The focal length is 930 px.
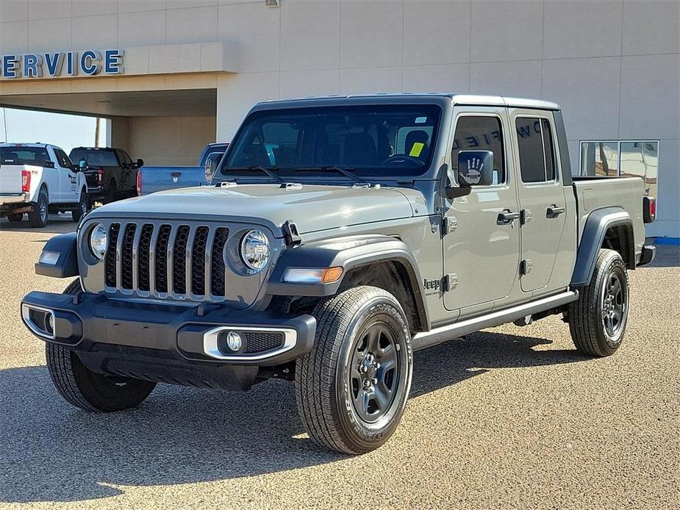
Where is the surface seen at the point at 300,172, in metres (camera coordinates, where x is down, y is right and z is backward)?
(-0.55, -0.26, -6.12)

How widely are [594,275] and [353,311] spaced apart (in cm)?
330

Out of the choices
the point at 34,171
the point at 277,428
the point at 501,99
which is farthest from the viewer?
the point at 34,171

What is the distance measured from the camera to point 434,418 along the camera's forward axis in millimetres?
5758

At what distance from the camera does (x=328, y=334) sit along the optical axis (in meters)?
4.71

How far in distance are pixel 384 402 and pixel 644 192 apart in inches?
180

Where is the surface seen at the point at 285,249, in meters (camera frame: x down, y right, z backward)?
(-0.03, -0.28, -4.71)

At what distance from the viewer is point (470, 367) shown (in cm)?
728

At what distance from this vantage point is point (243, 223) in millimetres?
4711

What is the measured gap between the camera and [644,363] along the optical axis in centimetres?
745

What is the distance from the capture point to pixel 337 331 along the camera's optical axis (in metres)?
4.71

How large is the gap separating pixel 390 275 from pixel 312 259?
0.94 meters

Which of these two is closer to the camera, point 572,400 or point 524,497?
point 524,497

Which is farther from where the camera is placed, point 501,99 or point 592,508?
point 501,99

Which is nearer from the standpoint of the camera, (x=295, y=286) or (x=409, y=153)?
(x=295, y=286)

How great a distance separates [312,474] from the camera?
184 inches

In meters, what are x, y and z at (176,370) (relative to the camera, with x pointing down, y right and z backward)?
(0.60, -0.85, -4.80)

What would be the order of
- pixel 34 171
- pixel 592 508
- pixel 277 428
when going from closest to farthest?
pixel 592 508 → pixel 277 428 → pixel 34 171

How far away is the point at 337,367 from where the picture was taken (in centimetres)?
471

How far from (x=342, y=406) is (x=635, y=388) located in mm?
2786

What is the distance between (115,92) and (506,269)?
24204mm

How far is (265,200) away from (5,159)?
59.0 ft

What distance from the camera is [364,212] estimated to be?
5176 mm
